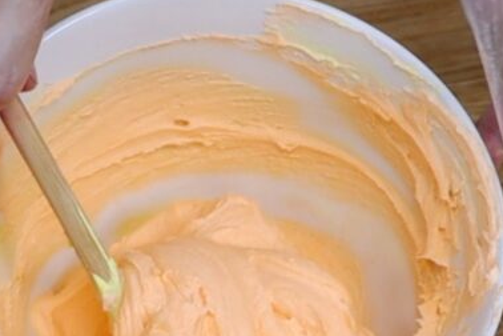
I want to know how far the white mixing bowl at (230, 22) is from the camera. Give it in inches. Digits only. 30.9
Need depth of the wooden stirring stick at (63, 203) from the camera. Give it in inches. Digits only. 28.6
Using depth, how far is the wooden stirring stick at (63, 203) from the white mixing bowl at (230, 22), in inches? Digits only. 4.2
